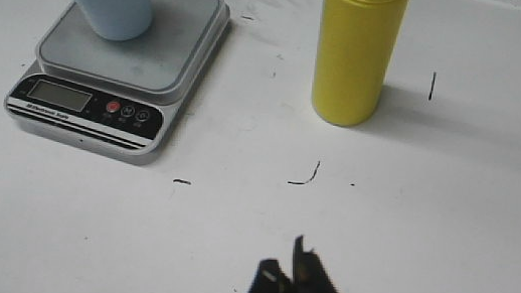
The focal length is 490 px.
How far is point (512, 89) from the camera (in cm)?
49.7
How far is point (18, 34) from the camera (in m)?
0.516
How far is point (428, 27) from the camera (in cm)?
54.1
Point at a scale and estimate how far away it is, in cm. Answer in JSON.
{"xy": [109, 98], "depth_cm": 44.6}
